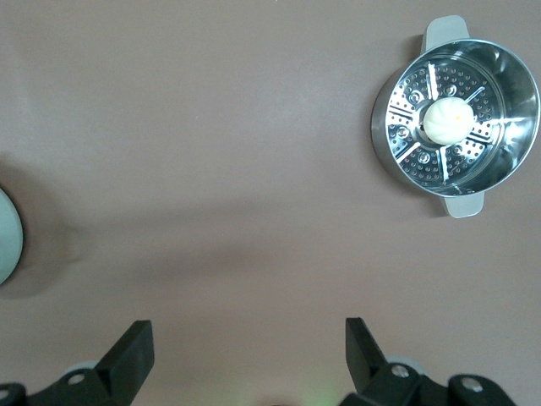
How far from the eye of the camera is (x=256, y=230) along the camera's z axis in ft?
1.987

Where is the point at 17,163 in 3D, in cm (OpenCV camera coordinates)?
(-46.2, -7.4, 58.7)

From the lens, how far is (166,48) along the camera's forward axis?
0.553 metres

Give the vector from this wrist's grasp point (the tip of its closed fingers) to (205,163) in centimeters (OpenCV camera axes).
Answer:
(-10.9, -13.2, 42.2)

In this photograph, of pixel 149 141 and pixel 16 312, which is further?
pixel 16 312

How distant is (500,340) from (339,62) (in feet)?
2.028

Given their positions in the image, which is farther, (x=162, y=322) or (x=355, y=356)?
(x=162, y=322)

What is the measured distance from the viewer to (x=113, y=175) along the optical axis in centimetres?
59.0

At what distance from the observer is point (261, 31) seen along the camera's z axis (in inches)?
21.57

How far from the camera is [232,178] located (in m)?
0.590

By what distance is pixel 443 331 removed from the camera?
25.13 inches

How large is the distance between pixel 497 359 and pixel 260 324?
47.9 cm

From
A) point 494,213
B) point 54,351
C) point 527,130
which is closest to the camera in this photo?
point 527,130

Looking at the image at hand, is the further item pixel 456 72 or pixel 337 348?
pixel 337 348

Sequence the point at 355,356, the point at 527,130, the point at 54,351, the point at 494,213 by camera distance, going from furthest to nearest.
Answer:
the point at 54,351 → the point at 494,213 → the point at 527,130 → the point at 355,356

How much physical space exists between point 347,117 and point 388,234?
0.226 metres

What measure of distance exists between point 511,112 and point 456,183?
14.6cm

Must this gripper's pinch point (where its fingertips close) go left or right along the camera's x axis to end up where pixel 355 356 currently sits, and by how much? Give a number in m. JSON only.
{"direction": "right", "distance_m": 0.045}

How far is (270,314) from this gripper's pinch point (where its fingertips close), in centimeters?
49.3

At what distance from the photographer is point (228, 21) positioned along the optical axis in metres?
0.545

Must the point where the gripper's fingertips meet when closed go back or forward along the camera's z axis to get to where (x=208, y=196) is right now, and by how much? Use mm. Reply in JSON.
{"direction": "forward", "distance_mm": 432}

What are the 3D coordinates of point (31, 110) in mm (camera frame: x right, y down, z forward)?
(-424, -166, 571)

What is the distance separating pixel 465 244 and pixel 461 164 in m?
0.151

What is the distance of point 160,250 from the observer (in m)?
0.613

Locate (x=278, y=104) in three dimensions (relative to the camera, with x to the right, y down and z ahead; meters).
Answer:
(0.010, -0.173, 0.568)

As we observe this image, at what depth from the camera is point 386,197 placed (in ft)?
1.952

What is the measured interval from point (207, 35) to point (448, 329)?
706 mm
